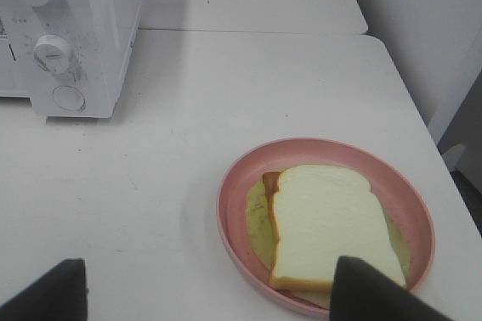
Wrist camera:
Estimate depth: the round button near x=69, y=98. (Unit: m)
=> 0.490 m.
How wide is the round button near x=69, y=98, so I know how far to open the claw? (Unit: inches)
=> 1.4 in.
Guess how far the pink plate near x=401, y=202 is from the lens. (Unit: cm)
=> 42.4 cm.
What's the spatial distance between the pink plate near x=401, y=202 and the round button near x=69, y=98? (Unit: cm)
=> 37.6 cm.
